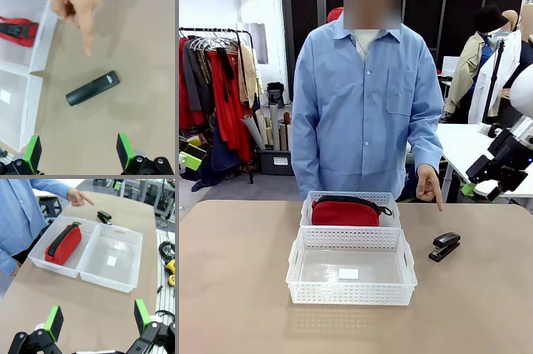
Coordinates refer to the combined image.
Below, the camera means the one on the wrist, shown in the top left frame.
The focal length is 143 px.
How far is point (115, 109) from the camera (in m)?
0.322
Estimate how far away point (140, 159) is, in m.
0.088
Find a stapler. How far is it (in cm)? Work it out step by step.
Location: (92, 88)
Edges: (67, 101), (117, 76)
Span in the image = √((117 − 67)² + (101 − 76)²) = 56 px
Real span ≈ 11.6 cm
Distance from the camera = focal length × real span ÷ span in the image = 143 × 11.6 ÷ 56 = 29.6 cm
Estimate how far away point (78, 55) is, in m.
0.336
